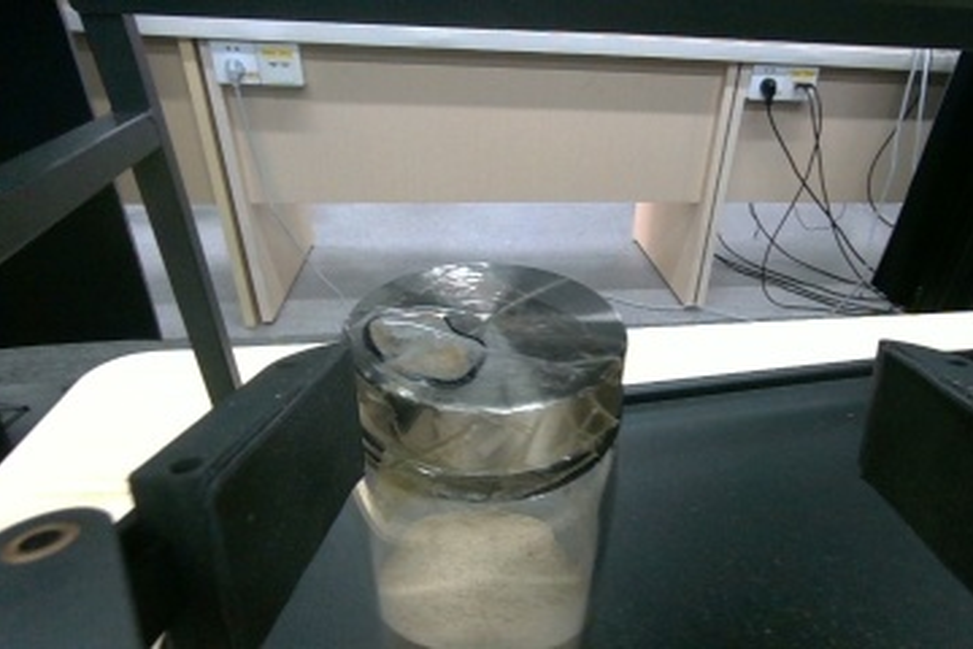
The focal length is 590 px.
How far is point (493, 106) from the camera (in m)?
1.352
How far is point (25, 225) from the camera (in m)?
0.108
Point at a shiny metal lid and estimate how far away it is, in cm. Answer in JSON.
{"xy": [487, 342], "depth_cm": 10.5}
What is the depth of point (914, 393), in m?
0.086
